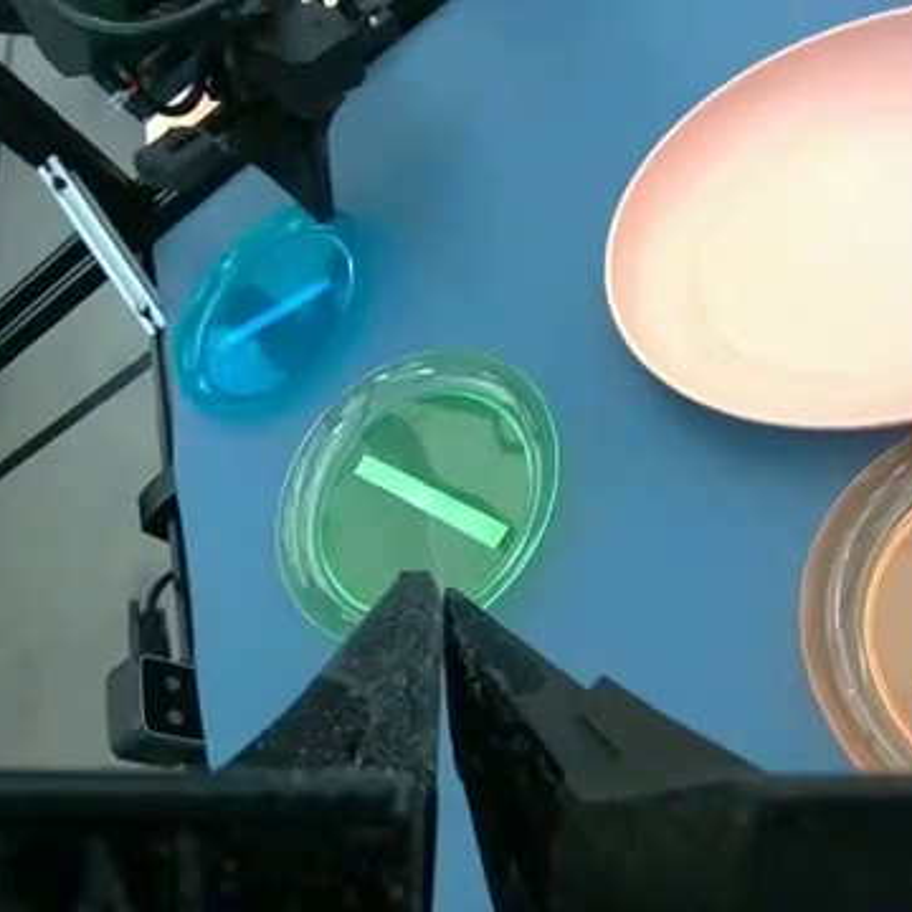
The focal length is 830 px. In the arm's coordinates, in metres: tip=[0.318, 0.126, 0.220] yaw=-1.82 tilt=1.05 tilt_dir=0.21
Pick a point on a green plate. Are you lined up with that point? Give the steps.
Green plate: pixel (424, 472)
Going straight down, the gripper lands at: (812, 802)
Error right in the picture: about -0.134 m
Error up in the picture: about 0.166 m
Picture right, in the arm's axes = (cos(yaw), sin(yaw)) = (cos(-1.82), sin(-1.82)) = (-0.247, -0.969)
Picture up, in the arm's axes = (-sin(yaw), cos(yaw)) = (0.969, -0.247)
Move = error right * picture right + error up * picture up = -0.134 * (-0.247, -0.969) + 0.166 * (0.969, -0.247) = (0.194, 0.089) m
Goal = tip + move = (0.318, 0.126) + (0.194, 0.089) = (0.512, 0.215) m
Distance to move = sqrt(0.194^2 + 0.089^2) = 0.213 m
Lined up (within 0.02 m)? 0.213 >= 0.02, so no
